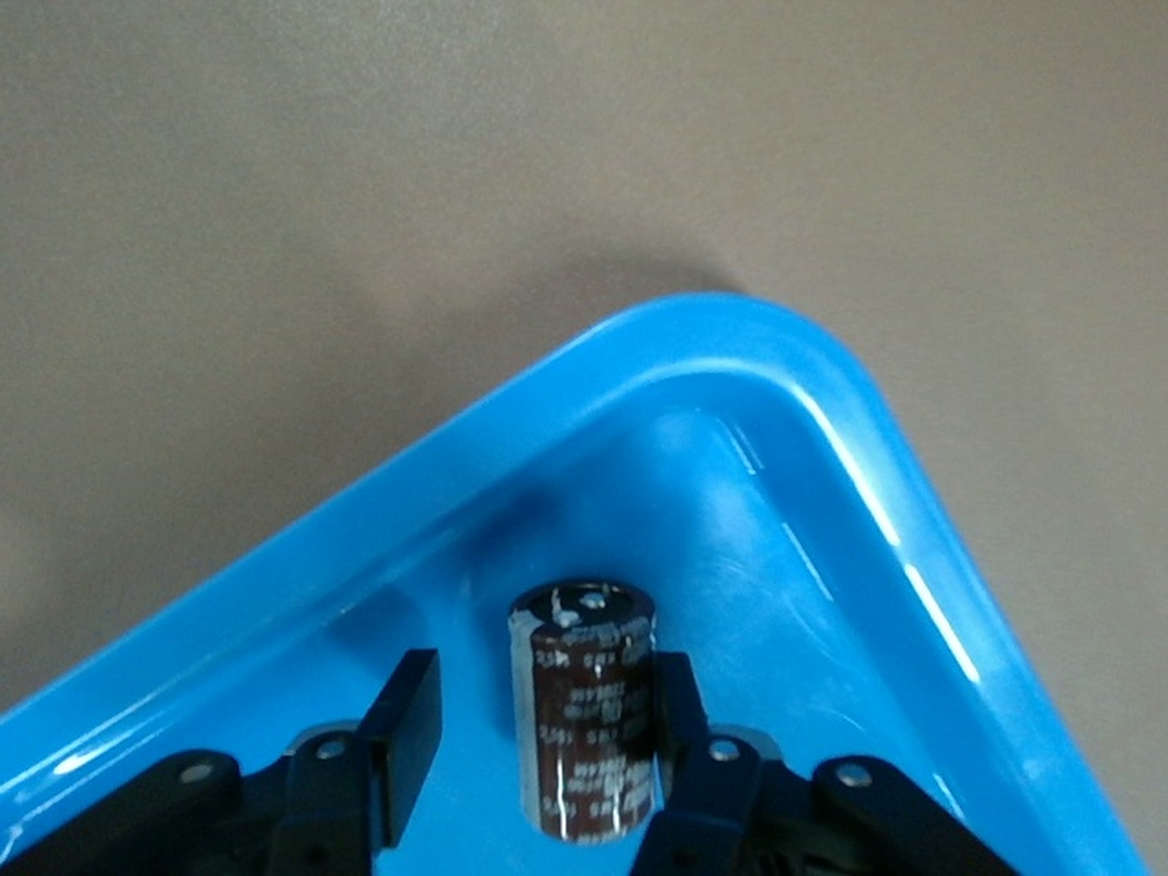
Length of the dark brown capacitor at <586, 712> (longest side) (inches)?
2.0 in or so.
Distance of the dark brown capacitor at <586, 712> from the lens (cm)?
Approximately 13.4 cm.
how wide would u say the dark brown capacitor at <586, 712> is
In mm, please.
roughly 27 mm
